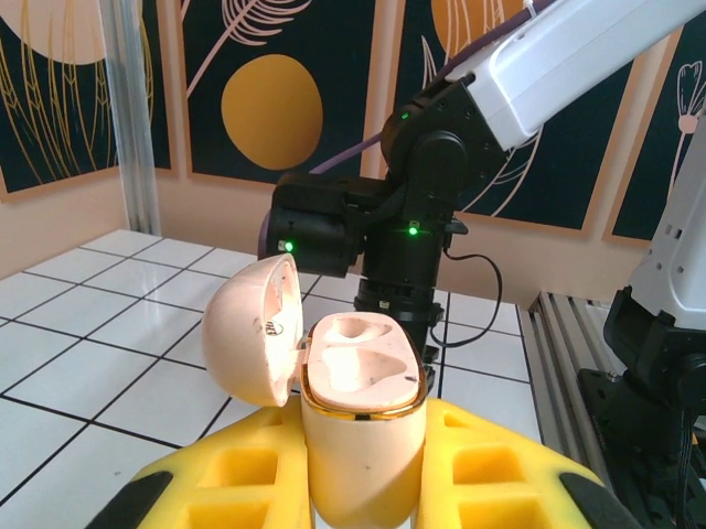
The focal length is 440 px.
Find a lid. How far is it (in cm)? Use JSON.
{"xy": [254, 320], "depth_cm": 7.2}
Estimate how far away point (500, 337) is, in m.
0.57
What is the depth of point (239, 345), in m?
0.07
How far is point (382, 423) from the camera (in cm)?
6.3
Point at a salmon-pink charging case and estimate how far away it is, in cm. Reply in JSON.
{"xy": [356, 366], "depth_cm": 7.7}
